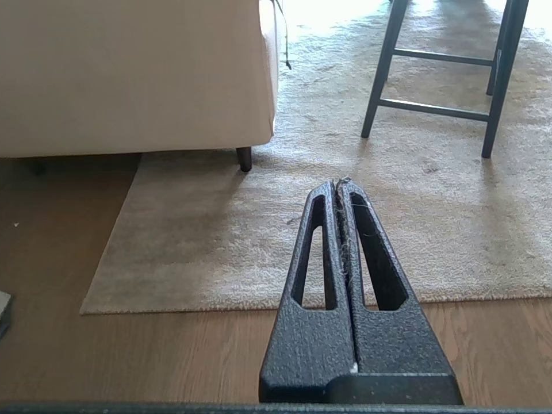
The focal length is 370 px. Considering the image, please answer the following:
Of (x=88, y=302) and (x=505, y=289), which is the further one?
(x=88, y=302)

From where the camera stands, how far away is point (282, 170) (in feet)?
3.572

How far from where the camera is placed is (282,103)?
4.311 ft

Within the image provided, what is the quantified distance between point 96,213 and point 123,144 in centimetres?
22.2

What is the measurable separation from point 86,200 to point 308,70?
919 millimetres

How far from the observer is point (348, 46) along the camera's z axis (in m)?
1.559

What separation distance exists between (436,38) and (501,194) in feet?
3.060

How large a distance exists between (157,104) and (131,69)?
92mm

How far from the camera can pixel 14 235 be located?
3.365 feet

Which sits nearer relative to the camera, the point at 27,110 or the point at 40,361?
the point at 40,361

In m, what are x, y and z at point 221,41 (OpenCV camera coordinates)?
(-0.110, -0.336, 0.760)

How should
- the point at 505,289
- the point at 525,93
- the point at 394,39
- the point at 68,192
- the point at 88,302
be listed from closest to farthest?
the point at 505,289 < the point at 88,302 < the point at 394,39 < the point at 68,192 < the point at 525,93

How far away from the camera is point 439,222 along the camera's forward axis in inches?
35.79

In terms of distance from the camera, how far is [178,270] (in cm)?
89.4

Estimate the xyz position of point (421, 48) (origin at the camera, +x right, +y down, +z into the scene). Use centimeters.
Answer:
(61.0, -66.7, 151.0)

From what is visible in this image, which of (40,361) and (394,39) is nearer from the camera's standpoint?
(40,361)

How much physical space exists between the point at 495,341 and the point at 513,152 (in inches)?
24.23

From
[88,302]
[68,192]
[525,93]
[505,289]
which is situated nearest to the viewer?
[505,289]

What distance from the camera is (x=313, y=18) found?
177.0 cm

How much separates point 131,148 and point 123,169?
21.4 centimetres

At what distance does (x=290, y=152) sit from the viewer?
1140 millimetres

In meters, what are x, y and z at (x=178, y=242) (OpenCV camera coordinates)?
(-0.244, 0.090, 0.952)

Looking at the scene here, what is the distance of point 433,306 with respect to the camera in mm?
769
